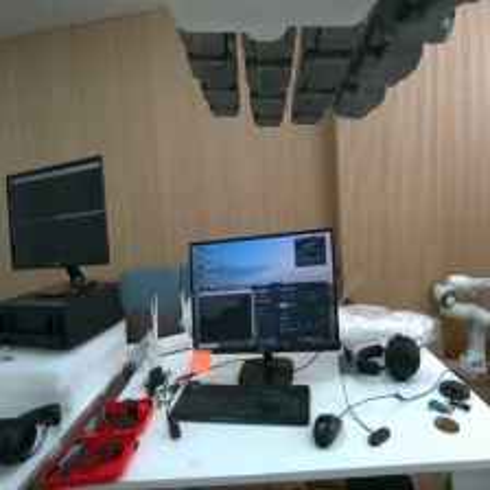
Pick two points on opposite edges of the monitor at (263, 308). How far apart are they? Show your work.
Physical size ≈ 52.8 cm
Edge pixels: (194, 312), (336, 305)
Size in pixels = √((336 − 194)² + (312 − 305)²) = 142 px
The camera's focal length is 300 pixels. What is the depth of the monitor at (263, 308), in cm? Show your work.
Depth = focal length × physical size ÷ size in pixels = 300 × 52.8 ÷ 142 = 111.5 cm
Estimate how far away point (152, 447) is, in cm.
85.5
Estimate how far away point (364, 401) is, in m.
0.932
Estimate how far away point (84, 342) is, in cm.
116.8
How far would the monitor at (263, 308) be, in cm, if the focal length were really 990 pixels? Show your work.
Depth = focal length × physical size ÷ size in pixels = 990 × 52.8 ÷ 142 = 368.1 cm
